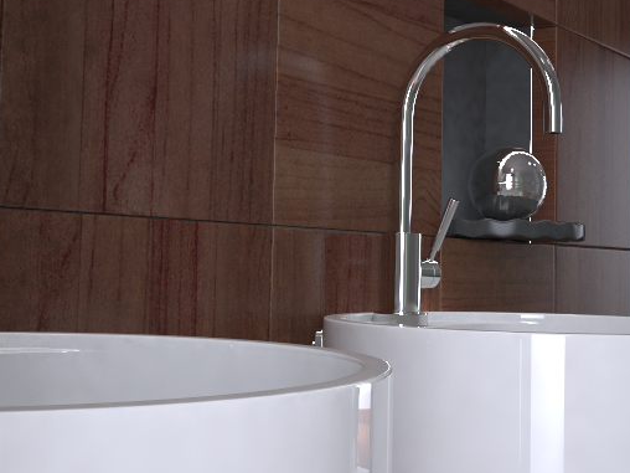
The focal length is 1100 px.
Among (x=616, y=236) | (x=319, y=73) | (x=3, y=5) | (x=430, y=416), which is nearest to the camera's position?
(x=3, y=5)

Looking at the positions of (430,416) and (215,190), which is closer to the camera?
(430,416)

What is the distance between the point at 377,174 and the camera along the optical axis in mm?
1202

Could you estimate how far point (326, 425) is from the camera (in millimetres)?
438

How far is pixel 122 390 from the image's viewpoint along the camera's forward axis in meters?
0.74

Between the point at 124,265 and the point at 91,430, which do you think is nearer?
the point at 91,430

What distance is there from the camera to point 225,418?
397 mm

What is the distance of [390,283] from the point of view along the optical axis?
1.14 meters

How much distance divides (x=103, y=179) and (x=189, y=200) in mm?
99

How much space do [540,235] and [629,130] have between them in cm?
55

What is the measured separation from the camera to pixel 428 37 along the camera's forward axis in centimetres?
129

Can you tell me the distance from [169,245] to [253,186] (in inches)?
4.8

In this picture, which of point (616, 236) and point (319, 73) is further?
point (616, 236)

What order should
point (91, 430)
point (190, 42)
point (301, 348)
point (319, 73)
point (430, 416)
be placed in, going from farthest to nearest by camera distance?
point (319, 73) → point (190, 42) → point (430, 416) → point (301, 348) → point (91, 430)

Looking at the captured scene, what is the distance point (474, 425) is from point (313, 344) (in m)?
0.25

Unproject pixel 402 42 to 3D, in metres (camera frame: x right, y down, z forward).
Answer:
(0.10, -0.22, 1.24)

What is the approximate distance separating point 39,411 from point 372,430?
165mm

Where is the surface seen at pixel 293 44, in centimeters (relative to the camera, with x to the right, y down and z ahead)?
(-2, -19, 108)

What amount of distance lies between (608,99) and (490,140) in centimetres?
23

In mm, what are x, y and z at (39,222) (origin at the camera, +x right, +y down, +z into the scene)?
(-208, -11, 841)

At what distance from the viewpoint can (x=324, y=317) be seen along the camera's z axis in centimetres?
106

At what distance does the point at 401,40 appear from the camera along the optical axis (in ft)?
4.07

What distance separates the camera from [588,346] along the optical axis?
0.85 m
